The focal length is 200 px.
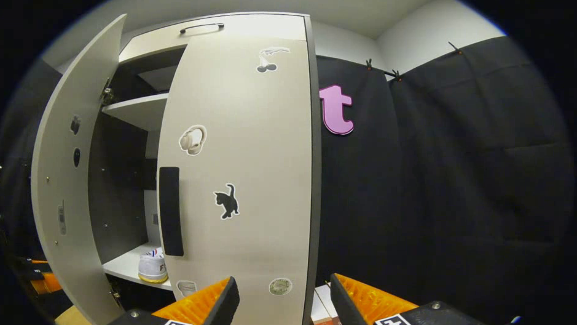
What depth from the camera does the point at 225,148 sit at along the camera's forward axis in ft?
0.907

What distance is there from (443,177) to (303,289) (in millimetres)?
821

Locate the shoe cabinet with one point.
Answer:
(204, 27)

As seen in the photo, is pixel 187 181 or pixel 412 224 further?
pixel 412 224

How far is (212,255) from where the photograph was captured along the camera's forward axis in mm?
250

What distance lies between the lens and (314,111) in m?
0.327

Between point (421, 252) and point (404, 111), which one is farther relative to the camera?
point (404, 111)

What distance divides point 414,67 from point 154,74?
1.411 metres

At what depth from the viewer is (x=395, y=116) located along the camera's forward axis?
931 millimetres

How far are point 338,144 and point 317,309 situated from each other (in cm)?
70.4

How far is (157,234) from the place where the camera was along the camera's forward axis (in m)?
0.513

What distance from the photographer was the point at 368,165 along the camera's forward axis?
833mm

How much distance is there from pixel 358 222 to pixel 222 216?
68.0cm

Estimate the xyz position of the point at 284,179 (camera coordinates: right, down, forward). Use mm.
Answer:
(-6, 29, 295)

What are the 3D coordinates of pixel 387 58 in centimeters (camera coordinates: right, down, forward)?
(73.4, -91.3, 112.6)

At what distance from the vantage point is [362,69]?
0.974m

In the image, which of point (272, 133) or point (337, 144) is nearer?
point (272, 133)

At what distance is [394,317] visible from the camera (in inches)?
2.10

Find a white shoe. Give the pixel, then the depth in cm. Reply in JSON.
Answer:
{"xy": [154, 265], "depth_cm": 26.5}
